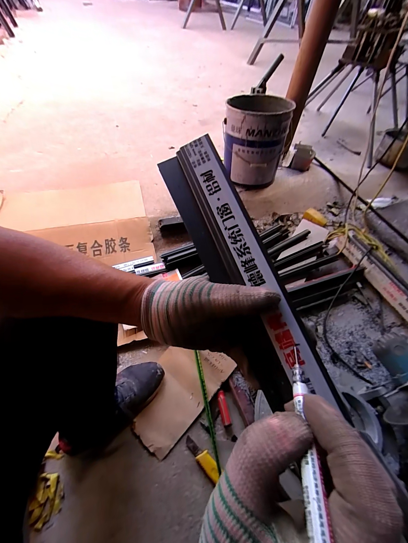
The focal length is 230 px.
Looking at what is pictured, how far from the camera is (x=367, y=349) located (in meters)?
0.762

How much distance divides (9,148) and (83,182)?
0.602 meters

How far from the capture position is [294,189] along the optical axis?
1.155 m

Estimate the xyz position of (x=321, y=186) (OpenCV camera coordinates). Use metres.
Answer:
(0.592, -0.429, 1.165)

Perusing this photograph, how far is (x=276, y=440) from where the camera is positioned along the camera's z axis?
130 mm

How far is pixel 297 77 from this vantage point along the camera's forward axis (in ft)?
3.677

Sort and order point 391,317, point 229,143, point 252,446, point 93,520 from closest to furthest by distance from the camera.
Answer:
point 252,446 < point 93,520 < point 391,317 < point 229,143

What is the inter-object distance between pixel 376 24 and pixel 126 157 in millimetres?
1443

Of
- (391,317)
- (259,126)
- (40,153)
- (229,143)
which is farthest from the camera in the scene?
(40,153)

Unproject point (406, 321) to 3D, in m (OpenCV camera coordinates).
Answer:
(0.705, 0.173, 0.804)

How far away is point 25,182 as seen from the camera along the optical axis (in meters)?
1.097

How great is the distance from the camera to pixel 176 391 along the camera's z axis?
2.152ft

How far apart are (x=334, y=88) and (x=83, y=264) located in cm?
224.8

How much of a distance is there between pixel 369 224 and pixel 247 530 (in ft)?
4.253

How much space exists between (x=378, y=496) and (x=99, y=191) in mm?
1194

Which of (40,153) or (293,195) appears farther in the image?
(40,153)

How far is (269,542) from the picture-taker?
0.116 m

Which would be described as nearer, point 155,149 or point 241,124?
point 241,124

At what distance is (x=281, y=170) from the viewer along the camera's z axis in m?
1.228

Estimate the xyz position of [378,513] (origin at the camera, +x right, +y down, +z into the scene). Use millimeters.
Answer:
(73, 102, 97)

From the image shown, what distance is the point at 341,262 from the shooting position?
100.2 cm

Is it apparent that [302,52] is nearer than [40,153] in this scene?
Yes

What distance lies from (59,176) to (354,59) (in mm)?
1719
